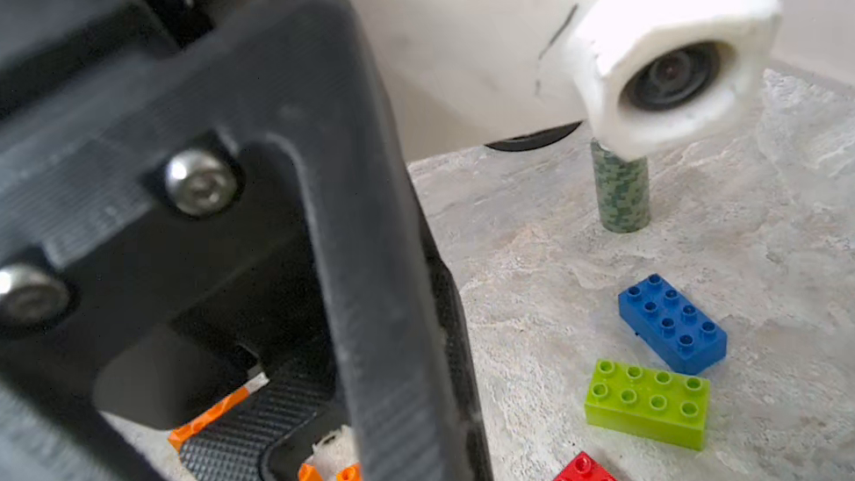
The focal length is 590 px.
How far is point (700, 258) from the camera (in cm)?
43.8
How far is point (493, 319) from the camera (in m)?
0.443
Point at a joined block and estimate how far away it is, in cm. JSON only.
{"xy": [650, 403], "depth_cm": 33.4}
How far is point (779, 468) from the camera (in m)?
0.315
